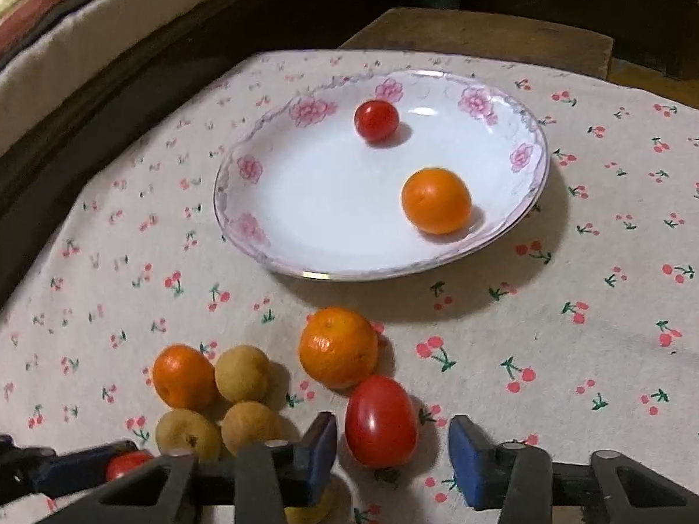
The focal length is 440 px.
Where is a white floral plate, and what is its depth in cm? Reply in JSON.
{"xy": [307, 197], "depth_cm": 24.6}
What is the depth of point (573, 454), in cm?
15.8
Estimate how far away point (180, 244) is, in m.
0.25
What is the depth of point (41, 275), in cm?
25.6
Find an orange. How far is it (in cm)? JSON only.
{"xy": [339, 340], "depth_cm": 17.2}
